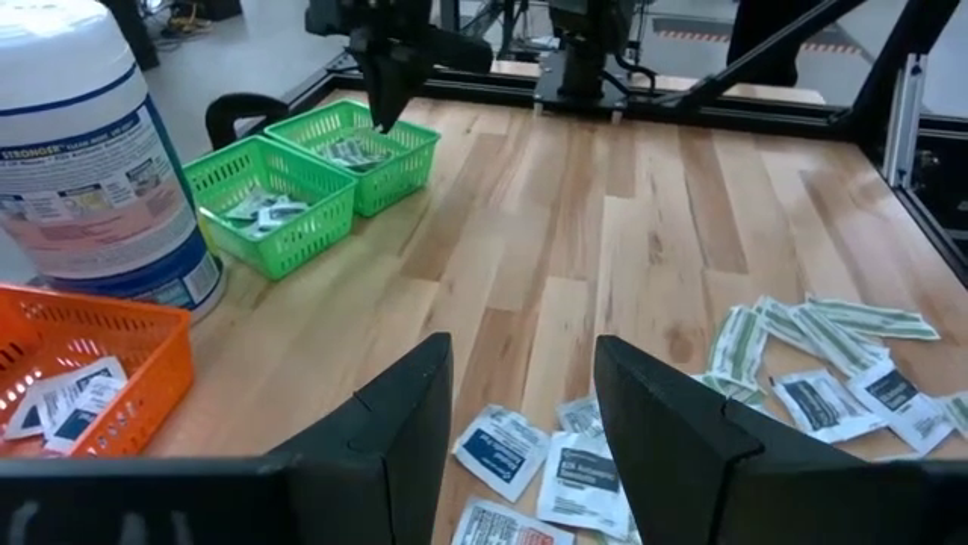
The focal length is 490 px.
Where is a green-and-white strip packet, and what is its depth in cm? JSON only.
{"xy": [874, 320], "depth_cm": 39.6}
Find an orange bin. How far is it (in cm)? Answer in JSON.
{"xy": [62, 330], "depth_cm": 34.4}
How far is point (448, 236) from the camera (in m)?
0.47
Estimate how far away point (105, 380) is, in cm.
33.1
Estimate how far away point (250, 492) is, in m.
0.03
